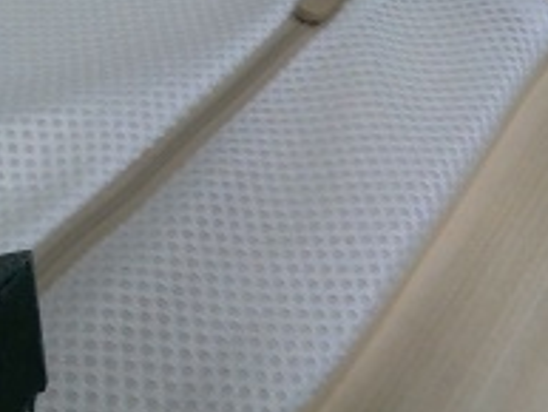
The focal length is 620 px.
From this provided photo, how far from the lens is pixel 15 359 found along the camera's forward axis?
0.081 m

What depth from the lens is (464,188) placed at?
177 mm

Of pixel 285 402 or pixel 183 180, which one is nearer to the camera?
pixel 285 402

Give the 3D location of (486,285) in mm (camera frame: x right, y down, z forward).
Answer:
(56, 21, 161)

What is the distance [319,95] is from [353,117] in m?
0.013

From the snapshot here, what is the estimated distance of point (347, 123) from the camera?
0.187m

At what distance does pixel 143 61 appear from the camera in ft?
0.643

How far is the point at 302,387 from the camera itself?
0.145 meters

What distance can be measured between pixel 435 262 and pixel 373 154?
1.47 inches

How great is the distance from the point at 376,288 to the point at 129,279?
0.209 ft

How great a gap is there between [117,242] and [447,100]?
0.109 m

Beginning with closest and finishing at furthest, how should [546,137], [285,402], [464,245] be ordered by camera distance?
1. [285,402]
2. [464,245]
3. [546,137]

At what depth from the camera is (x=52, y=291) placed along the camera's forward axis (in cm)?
15.5

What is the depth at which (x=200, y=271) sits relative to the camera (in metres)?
0.160

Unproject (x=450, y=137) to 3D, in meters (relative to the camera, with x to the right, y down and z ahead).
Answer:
(0.053, -0.020, 0.186)

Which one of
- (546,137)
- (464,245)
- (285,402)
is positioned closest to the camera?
(285,402)

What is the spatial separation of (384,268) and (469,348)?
2.9cm

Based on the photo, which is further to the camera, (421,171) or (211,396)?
(421,171)

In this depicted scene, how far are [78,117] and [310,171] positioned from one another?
70 millimetres

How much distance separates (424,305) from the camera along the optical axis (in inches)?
6.20

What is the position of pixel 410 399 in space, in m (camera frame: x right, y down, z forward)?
(0.032, 0.046, 0.144)

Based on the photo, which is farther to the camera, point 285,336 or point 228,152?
point 228,152

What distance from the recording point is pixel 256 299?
6.15 inches
